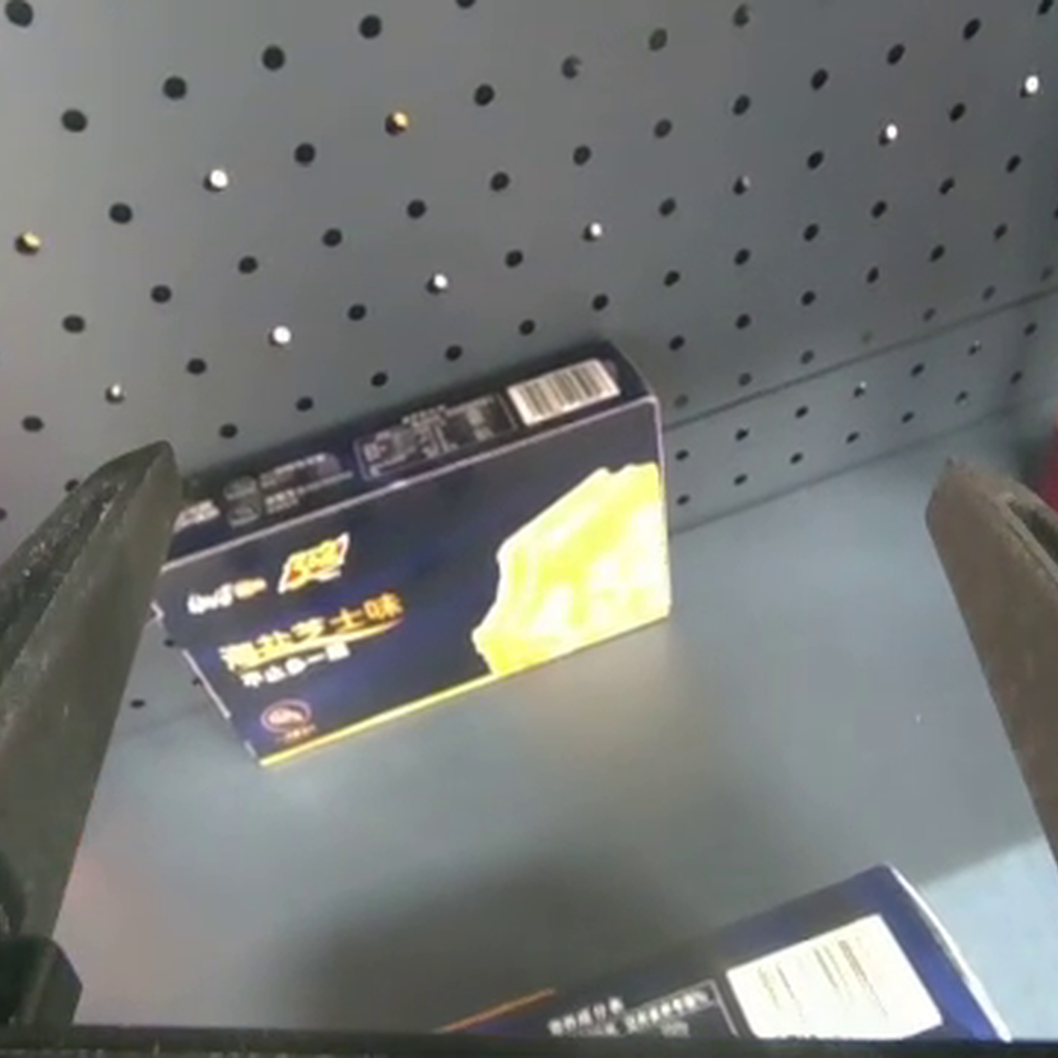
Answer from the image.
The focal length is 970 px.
(1) What is the true length of the blue box at column 424, row 548, not its size in pixels?
Solution: approx. 168 mm
